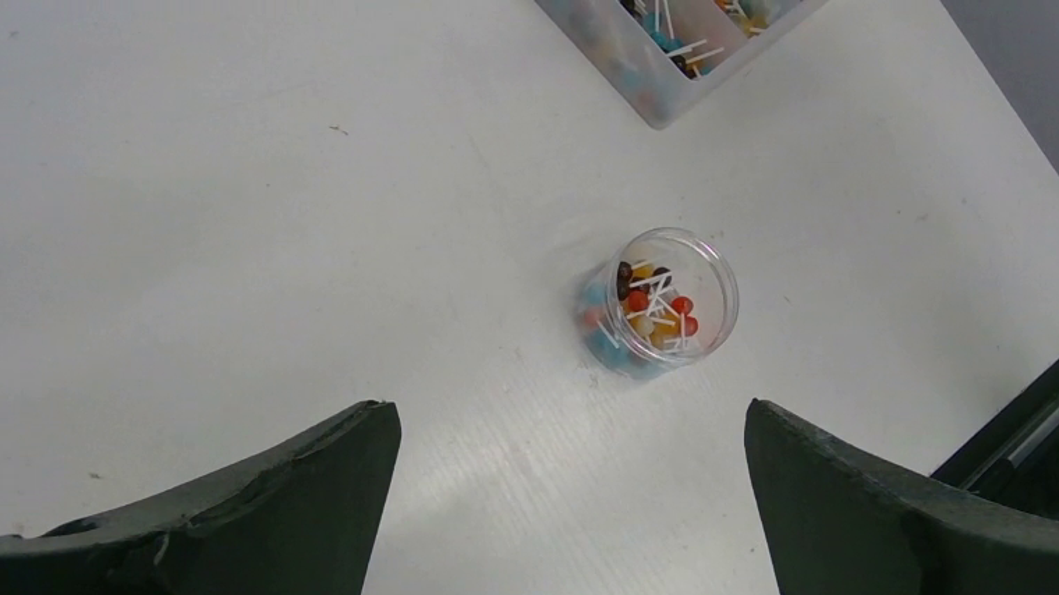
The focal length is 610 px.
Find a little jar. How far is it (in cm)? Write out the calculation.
Position in the image: (658, 303)
Edges: (602, 361), (718, 252)
Size in pixels = sqrt((718 - 602)^2 + (361 - 252)^2) = 159 px
True size: about 9.9 cm
Distance = focal length * true size / size in pixels = 610 * 9.9 / 159 = 38.0 cm
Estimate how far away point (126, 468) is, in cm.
30.2
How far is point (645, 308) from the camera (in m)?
0.39
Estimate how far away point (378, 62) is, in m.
0.40
